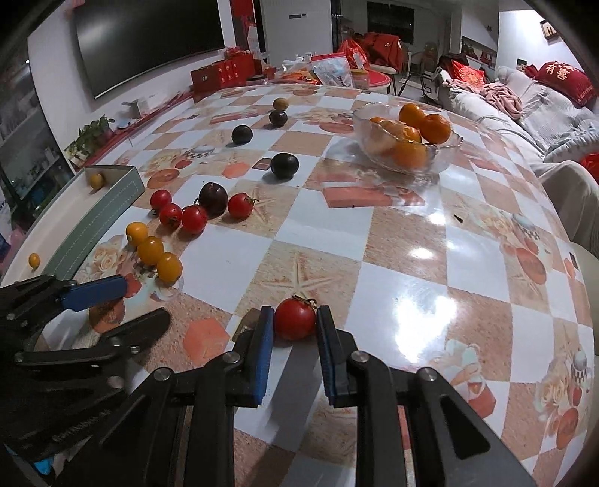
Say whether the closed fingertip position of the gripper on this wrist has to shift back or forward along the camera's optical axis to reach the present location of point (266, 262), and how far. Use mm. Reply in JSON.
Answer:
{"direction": "forward", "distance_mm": 26}

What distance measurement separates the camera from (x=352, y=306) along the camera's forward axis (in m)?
0.131

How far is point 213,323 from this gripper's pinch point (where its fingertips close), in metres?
0.051

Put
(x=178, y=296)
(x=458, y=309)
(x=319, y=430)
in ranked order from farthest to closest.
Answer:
(x=178, y=296) > (x=458, y=309) > (x=319, y=430)

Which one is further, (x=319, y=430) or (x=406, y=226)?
(x=406, y=226)

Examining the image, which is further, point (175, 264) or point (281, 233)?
point (281, 233)

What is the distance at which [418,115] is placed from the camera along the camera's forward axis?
201mm

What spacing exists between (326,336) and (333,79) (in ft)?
2.910

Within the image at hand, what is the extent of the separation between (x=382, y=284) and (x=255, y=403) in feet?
0.347

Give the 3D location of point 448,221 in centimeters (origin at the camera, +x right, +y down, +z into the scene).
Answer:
(13.4, -3.0, 16.6)

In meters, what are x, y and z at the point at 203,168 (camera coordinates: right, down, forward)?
(-0.104, -0.101, 0.238)

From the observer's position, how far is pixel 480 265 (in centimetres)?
13.8

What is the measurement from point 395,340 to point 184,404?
0.111 meters

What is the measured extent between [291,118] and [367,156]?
0.510 ft

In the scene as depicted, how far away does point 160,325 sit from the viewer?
121 millimetres

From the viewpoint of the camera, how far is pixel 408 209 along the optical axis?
0.176 meters

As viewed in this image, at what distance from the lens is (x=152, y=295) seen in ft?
0.476

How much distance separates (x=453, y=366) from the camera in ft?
0.329

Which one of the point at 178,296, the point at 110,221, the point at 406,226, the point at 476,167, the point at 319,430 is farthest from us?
the point at 476,167

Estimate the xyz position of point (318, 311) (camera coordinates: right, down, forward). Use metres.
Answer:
(0.012, 0.027, 0.110)

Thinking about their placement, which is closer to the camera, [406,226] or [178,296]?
[178,296]

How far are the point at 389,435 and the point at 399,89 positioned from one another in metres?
3.034

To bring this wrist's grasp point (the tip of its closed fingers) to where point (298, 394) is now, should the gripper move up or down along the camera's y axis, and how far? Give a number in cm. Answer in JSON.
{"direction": "down", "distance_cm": 3.5}

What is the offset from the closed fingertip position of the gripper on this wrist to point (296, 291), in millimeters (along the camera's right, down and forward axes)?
(1, -15, 11)

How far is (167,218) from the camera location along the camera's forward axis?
0.559 feet

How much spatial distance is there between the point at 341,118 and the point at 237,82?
2.282m

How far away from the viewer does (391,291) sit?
0.442 ft
